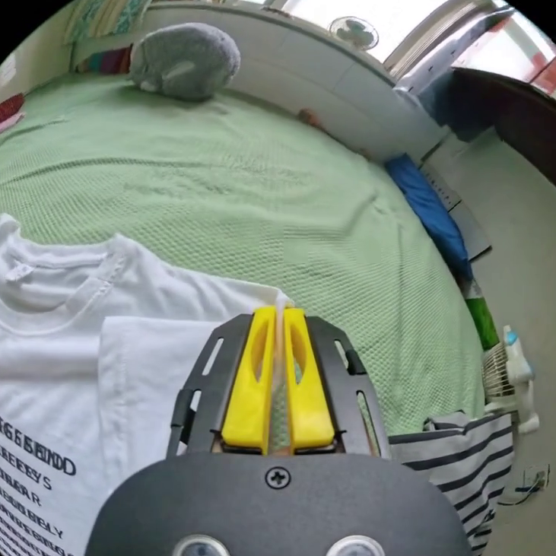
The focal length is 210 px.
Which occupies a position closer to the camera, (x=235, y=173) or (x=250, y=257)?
(x=250, y=257)

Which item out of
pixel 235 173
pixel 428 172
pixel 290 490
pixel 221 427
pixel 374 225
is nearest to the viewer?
pixel 290 490

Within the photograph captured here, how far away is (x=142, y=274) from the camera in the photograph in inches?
7.34

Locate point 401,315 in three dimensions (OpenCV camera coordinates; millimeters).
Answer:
(228, 62, 349)

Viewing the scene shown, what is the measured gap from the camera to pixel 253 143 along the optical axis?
513mm

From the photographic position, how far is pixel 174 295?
0.618 ft

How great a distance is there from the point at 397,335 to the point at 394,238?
31.5 cm

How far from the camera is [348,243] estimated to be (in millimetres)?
393

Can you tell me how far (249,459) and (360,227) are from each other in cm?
49.1

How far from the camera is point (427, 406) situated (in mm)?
256

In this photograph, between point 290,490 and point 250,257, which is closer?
point 290,490

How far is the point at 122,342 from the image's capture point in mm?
145

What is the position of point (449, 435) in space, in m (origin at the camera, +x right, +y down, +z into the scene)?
(0.230, 0.196, 0.170)

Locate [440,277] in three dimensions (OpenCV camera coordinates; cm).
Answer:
(50.6, -2.3, 55.2)

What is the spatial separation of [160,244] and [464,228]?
118.0cm

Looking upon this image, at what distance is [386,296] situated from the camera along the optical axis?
13.75 inches

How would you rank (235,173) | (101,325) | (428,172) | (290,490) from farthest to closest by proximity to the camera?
(428,172)
(235,173)
(101,325)
(290,490)

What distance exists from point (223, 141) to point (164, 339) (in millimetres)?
487

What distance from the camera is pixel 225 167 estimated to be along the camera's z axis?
392 mm

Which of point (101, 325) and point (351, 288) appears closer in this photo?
point (101, 325)

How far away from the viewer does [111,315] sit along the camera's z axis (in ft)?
0.515

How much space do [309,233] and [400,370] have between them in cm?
26.4

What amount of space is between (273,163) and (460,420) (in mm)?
620
